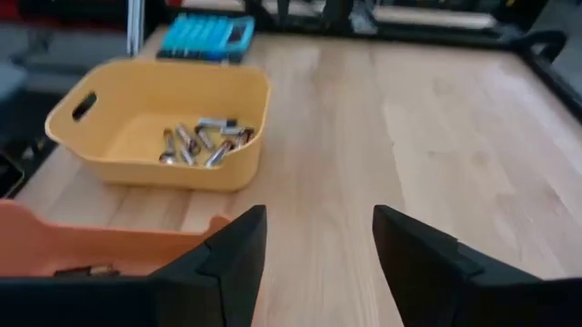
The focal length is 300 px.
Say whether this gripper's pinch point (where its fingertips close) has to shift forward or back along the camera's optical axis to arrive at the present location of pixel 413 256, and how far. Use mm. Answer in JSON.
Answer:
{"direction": "back", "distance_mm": 31}

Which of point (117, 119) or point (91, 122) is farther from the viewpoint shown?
point (117, 119)

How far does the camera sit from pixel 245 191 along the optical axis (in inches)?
12.44

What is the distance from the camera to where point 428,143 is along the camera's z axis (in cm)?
38.0

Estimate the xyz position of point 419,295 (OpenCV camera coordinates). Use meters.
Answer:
(0.032, 0.033, 0.075)

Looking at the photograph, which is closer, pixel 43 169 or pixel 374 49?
pixel 43 169

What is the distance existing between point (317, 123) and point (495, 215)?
22.8 centimetres

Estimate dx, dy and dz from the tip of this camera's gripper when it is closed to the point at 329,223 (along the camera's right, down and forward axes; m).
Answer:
(0.025, 0.039, 0.186)

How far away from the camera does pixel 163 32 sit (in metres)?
0.536

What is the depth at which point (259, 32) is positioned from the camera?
1.832 ft

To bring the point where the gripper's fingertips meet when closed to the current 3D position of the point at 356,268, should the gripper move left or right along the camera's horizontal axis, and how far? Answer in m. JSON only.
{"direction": "right", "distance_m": 0.046}

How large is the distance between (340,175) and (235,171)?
4.87 inches

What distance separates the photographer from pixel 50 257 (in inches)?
9.77

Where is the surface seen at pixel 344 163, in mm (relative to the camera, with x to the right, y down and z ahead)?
(60, -4, 350)

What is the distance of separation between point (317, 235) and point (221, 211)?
3.89 inches

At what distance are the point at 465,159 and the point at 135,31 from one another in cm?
54.3

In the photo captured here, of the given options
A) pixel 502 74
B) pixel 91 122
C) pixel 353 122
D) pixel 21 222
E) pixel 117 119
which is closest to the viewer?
pixel 21 222

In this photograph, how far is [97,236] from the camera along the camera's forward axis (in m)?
0.241

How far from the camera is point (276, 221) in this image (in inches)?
11.57

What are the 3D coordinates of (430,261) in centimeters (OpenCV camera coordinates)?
(3.3, 2.3, 7.0)

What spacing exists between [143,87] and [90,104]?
0.059m

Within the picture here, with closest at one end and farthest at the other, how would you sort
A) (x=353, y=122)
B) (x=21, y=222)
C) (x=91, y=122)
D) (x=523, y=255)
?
1. (x=21, y=222)
2. (x=523, y=255)
3. (x=91, y=122)
4. (x=353, y=122)

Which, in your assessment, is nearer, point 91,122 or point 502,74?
point 91,122

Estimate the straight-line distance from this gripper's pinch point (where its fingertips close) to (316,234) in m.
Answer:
0.184

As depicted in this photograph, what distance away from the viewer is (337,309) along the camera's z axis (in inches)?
9.51

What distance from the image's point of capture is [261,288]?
24.9 centimetres

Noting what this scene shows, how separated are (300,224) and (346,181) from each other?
77 millimetres
